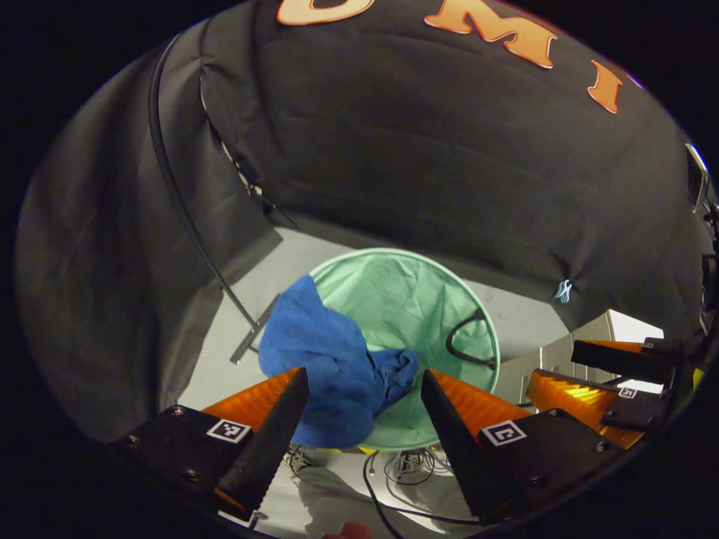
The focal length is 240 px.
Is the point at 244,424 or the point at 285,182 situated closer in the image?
the point at 244,424

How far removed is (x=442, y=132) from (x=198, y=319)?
0.928 metres

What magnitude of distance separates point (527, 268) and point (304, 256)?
84.9 centimetres

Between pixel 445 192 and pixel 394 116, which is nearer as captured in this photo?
pixel 394 116

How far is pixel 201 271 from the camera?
0.629 m

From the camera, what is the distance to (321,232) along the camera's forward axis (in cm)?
84.3

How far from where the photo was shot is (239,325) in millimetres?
627

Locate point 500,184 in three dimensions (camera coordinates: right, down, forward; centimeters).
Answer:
(41.5, -29.0, 58.0)

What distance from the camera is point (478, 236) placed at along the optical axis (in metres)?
0.735

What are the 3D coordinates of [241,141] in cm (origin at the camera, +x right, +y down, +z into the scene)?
(-38.8, -47.4, 60.5)

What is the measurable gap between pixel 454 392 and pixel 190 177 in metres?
0.780

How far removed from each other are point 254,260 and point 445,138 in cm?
72.2

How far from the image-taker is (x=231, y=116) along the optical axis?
525 millimetres

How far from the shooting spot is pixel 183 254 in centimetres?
56.3

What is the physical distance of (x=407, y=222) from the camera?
76.3cm

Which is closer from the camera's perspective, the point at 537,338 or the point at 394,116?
the point at 394,116

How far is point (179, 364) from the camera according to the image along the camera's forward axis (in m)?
0.514
